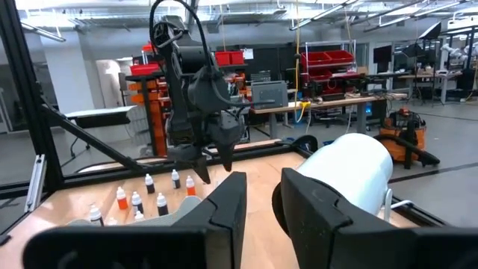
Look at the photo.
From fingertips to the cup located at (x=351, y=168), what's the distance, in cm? About 18.3 centimeters.
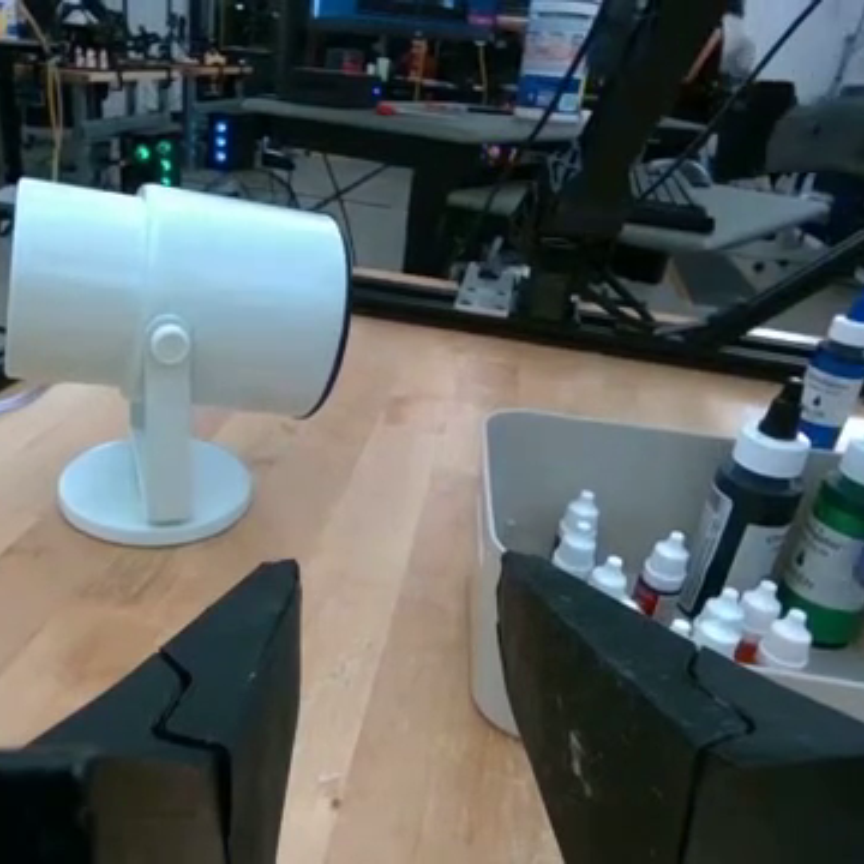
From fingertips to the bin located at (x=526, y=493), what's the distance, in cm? About 29.2 centimeters.
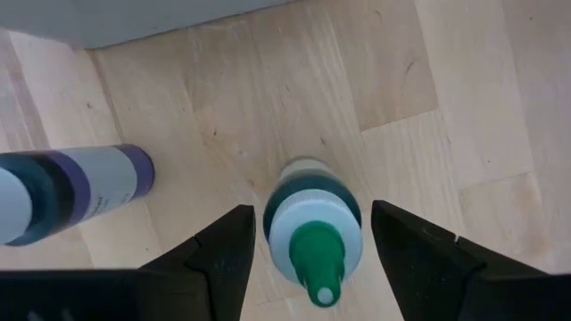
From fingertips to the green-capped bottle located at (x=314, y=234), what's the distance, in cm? About 3.8 centimeters.
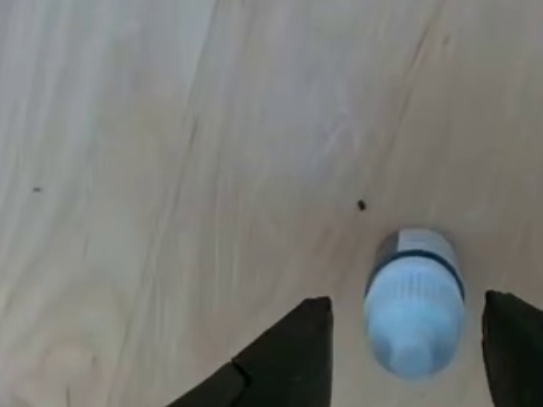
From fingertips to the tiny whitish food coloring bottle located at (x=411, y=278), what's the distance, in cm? About 1.3 centimeters.
